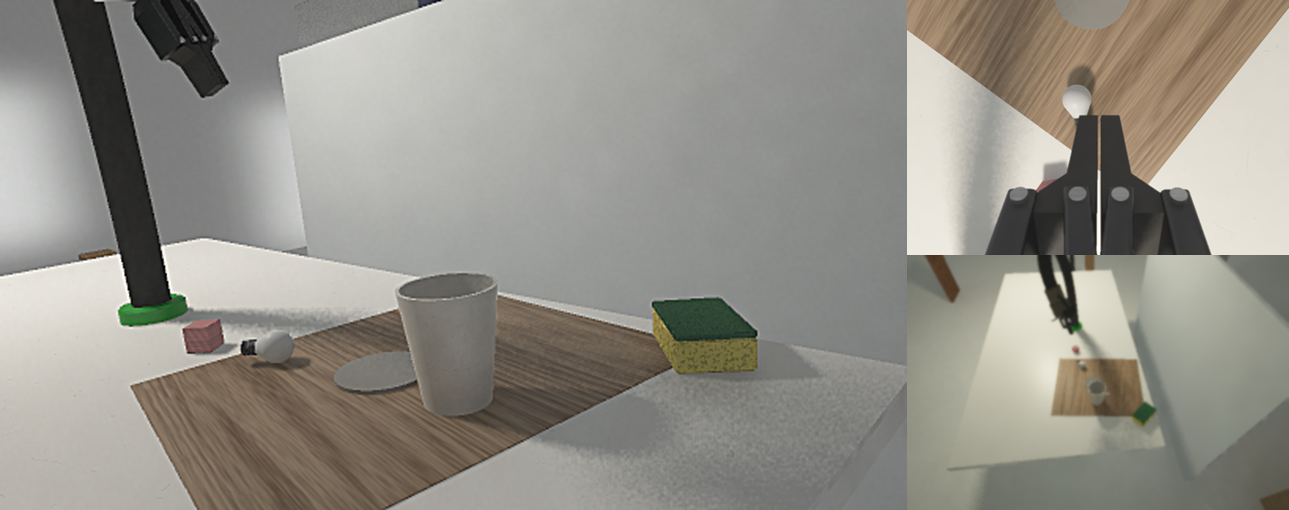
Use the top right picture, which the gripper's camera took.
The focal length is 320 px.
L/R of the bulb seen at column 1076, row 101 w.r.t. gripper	Left
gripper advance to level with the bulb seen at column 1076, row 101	21 cm
